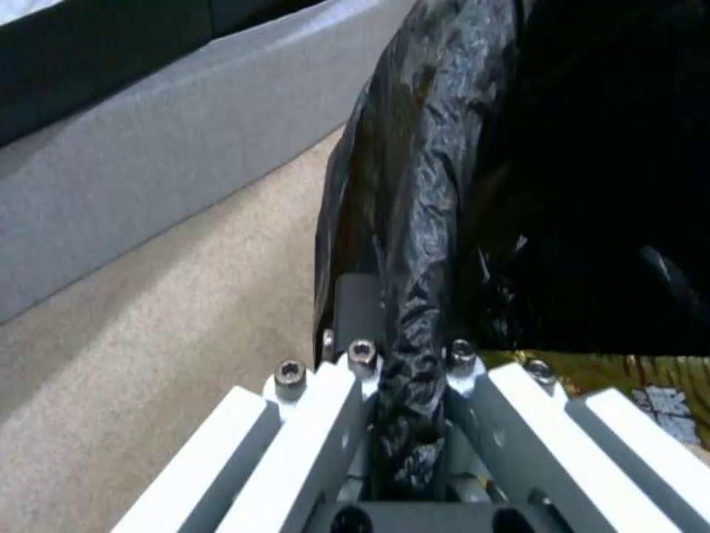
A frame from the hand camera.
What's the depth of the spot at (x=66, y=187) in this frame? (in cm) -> Its depth is about 41.9 cm.
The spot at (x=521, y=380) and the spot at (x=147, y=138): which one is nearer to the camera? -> The spot at (x=521, y=380), by the look of it.
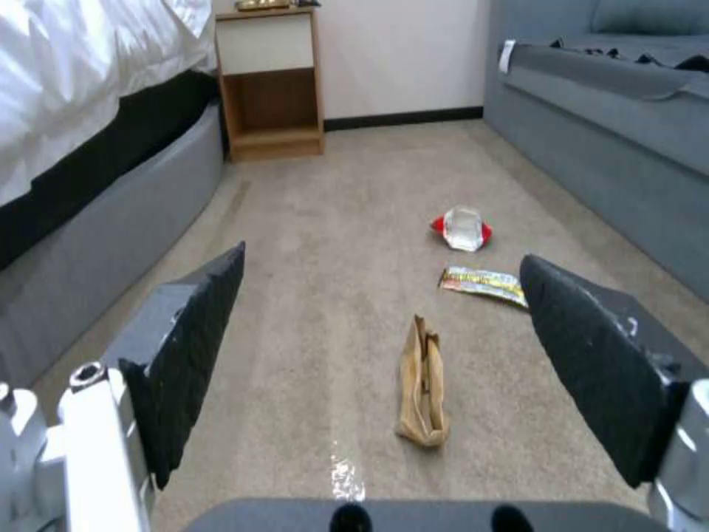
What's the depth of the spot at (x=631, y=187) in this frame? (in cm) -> Its depth is about 87.2 cm.
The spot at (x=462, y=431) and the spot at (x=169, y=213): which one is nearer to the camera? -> The spot at (x=462, y=431), by the look of it.
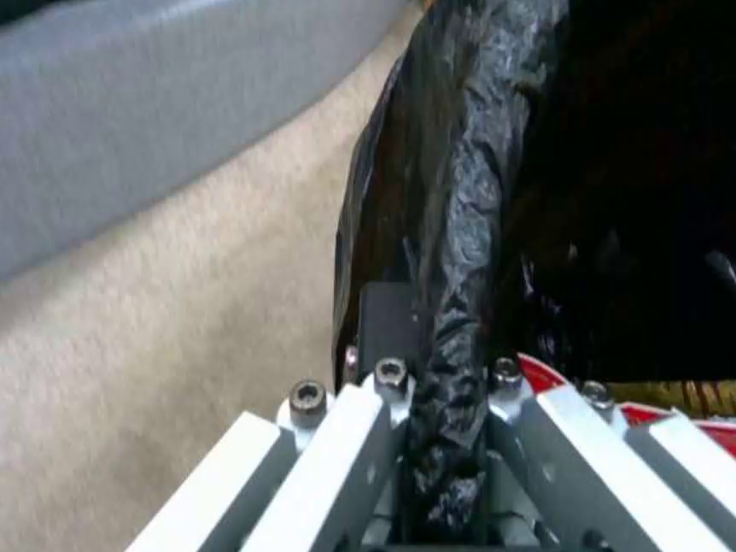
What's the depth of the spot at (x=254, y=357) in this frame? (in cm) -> Its depth is about 46.2 cm.
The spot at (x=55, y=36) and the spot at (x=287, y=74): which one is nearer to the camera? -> The spot at (x=55, y=36), by the look of it.
